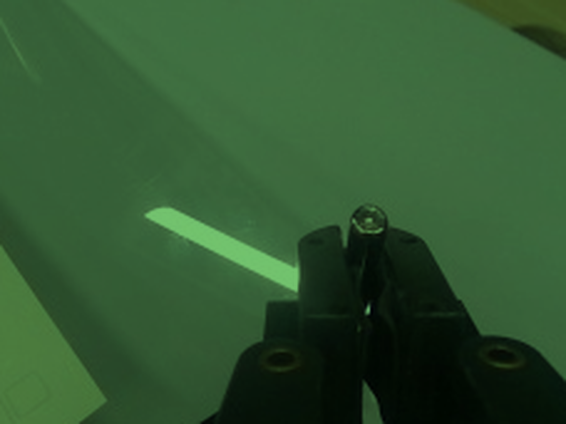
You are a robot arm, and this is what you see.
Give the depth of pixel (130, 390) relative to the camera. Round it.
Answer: About 16 cm
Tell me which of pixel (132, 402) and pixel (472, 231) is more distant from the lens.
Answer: Pixel (472, 231)
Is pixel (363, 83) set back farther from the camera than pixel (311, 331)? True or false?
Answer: True
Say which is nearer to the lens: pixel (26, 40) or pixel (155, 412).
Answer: Pixel (155, 412)
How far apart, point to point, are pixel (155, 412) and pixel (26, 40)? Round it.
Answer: About 15 cm
